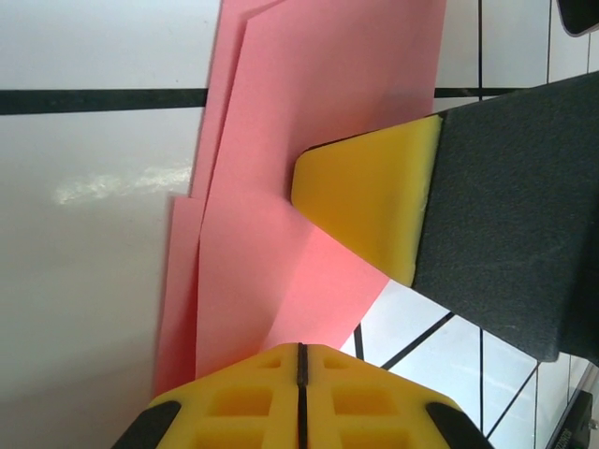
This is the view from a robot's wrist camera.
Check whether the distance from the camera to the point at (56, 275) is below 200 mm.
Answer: Yes.
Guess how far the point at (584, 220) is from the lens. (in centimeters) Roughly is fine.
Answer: 7 cm.
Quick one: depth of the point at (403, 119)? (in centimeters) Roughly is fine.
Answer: 13 cm.
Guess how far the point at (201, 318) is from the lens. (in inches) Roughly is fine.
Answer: 3 in.
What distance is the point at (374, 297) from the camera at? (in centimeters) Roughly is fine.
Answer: 13 cm.
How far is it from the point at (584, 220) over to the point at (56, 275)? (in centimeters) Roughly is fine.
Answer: 10 cm.
